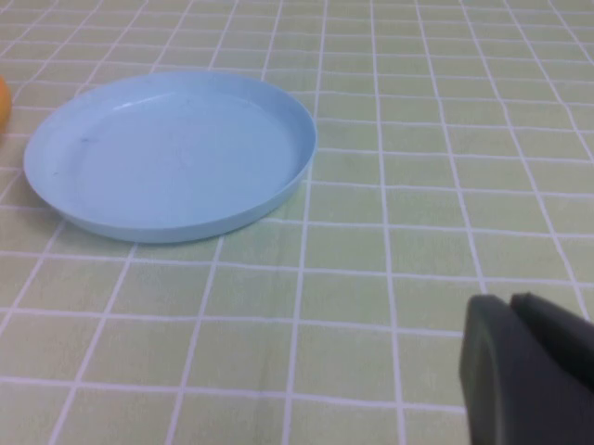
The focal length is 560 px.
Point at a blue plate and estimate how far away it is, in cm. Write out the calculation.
Location: (172, 153)
Edges: (23, 161), (312, 154)
Span in the image = sqrt((312 - 23)**2 + (161 - 154)**2) = 289 px
Real span ~ 17.9 cm
Depth = focal length * real span / span in the image = 560 * 17.9 / 289 = 34.7 cm
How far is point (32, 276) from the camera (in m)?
0.299
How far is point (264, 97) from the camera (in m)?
0.411
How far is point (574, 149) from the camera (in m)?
0.395
